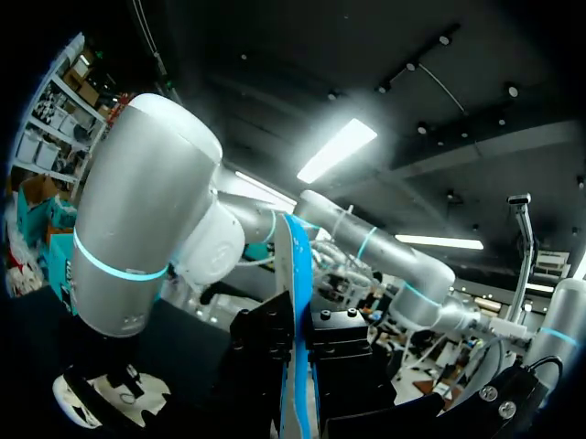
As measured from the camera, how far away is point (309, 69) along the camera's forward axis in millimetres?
1693

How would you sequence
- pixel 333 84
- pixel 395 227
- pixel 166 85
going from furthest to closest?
pixel 395 227
pixel 166 85
pixel 333 84

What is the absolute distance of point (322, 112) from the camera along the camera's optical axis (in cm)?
228.5

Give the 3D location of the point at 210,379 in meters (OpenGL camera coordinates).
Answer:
(-0.248, -0.437, -0.371)

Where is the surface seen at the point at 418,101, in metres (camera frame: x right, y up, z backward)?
(1.268, 1.289, -1.431)

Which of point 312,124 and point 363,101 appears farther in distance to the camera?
point 312,124

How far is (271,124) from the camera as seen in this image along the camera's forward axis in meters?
3.00

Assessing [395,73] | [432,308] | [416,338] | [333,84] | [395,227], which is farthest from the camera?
[395,227]

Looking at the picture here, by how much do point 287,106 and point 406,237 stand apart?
373.1 cm

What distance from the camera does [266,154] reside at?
397.3 cm

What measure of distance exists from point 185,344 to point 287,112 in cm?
297.1

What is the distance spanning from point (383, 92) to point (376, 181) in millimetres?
1628

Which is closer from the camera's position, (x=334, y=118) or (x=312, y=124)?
(x=334, y=118)

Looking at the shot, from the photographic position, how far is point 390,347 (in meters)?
1.64

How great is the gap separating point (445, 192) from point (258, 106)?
130.78 inches

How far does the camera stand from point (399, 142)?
6.965 feet

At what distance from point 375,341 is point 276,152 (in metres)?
3.67

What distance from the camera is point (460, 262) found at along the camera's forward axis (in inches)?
141.34

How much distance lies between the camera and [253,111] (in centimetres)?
283.6

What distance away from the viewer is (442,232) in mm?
3268

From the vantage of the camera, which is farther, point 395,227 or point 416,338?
point 395,227

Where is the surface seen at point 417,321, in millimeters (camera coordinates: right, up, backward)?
(294, -239, -365)

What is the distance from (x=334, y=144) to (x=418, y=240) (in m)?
3.16
